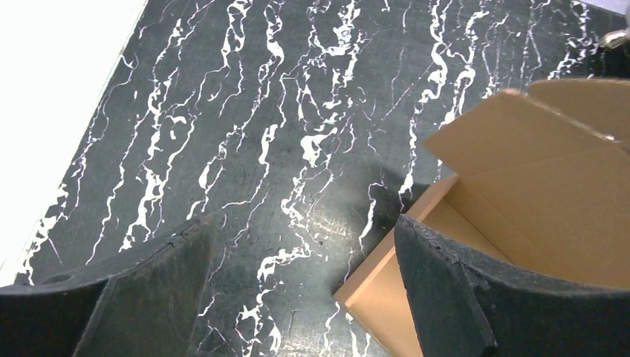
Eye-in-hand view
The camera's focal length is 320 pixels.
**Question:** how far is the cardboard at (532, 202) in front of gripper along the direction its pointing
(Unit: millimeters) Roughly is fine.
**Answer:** around 69 mm

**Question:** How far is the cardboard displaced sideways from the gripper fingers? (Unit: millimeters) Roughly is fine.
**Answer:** right: 182 mm

